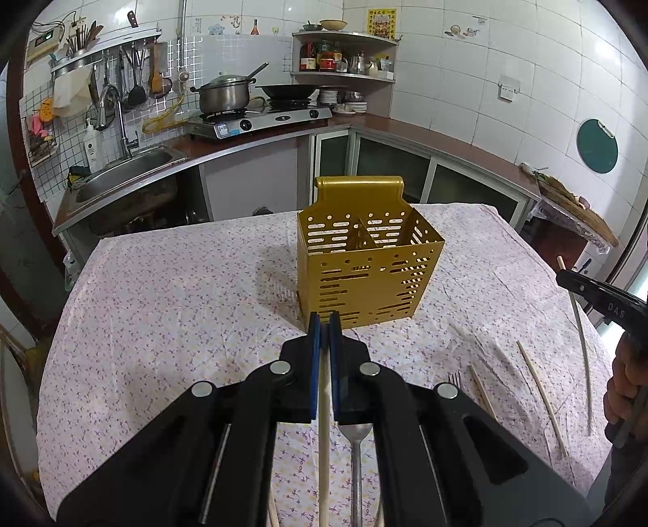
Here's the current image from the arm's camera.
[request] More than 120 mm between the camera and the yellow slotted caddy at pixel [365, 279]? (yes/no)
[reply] yes
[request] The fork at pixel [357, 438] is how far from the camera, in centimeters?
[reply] 21.0 cm
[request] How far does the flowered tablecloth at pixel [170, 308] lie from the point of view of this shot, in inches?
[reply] 12.2 in
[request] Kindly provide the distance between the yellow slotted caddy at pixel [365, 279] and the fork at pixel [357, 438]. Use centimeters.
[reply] 17.3 cm
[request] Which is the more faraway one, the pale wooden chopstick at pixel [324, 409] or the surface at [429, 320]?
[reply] the surface at [429, 320]
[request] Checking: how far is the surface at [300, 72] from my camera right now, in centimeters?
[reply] 143.3 cm
